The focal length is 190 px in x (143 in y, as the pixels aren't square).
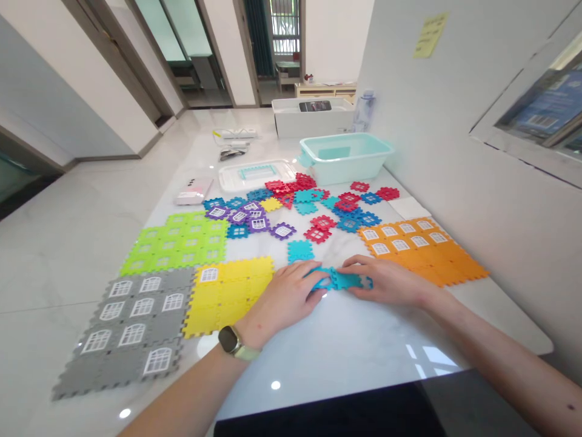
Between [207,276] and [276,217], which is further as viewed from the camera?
[276,217]

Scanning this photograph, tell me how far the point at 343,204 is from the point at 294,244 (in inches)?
7.40

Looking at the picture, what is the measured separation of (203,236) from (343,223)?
1.076 ft

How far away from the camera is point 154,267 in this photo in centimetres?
40.6

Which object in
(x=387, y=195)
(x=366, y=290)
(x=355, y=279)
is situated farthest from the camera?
(x=387, y=195)

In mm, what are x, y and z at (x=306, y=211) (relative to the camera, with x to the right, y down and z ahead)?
(42, -26, 486)

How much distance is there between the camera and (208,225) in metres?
0.476

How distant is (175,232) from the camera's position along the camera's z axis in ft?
1.542

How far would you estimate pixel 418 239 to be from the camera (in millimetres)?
393

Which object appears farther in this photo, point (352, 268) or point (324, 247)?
point (324, 247)

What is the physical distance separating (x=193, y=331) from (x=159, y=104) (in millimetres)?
3643

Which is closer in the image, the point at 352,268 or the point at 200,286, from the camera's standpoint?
the point at 352,268

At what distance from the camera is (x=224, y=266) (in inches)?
15.26

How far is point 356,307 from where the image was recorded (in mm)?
308

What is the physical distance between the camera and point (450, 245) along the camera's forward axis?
0.380 m

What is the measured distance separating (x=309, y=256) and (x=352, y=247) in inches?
3.80

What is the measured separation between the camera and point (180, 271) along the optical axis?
39.3 centimetres

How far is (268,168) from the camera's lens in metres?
0.637

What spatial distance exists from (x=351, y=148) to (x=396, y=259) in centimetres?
49.4

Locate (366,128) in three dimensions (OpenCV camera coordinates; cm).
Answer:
(28.2, -44.2, 66.9)

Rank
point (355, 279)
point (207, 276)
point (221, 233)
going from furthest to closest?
point (221, 233)
point (207, 276)
point (355, 279)

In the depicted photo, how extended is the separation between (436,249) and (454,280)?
3.28 inches

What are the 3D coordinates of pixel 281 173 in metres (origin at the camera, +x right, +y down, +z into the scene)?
(-0.028, -0.196, 0.617)
